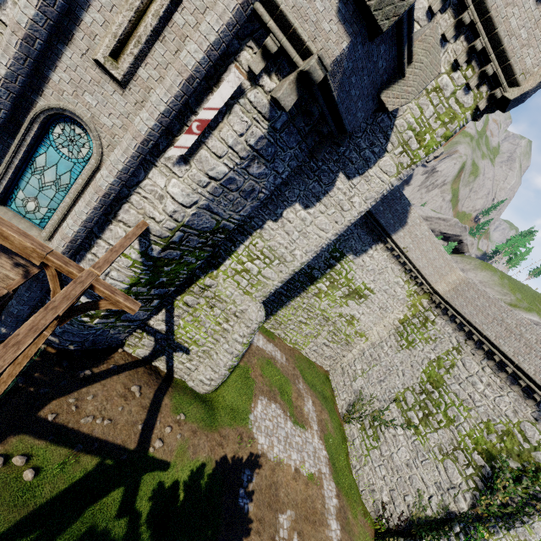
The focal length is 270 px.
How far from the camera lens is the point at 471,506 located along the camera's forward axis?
50.1 feet

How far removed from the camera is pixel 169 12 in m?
6.28

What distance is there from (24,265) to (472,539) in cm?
2304

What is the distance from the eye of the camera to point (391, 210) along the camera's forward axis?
20812mm

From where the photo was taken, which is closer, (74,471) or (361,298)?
(74,471)

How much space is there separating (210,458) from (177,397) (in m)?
3.22

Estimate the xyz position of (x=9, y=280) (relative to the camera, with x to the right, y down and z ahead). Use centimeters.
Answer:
(-689, 26, 715)

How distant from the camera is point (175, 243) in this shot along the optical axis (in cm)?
960

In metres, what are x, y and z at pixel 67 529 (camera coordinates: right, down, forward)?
(-5.92, 7.54, 7.87)

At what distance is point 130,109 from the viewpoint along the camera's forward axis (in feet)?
23.6

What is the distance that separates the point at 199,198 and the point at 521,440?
2159 centimetres

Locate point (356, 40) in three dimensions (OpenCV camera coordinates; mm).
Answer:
(2099, -5614, 6617)

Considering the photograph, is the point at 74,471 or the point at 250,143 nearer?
the point at 250,143

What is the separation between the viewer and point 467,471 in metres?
16.3

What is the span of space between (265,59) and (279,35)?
0.58m

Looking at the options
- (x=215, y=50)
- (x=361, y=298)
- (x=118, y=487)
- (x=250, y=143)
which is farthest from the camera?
(x=361, y=298)

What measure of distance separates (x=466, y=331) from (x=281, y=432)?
1604 cm

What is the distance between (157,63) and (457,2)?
406 inches

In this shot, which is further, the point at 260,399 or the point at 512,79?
the point at 260,399

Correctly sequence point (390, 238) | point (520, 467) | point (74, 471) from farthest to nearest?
1. point (390, 238)
2. point (520, 467)
3. point (74, 471)

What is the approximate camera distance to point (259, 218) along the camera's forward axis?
12406mm

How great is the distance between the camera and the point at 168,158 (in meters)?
7.87

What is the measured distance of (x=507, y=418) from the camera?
16.4m
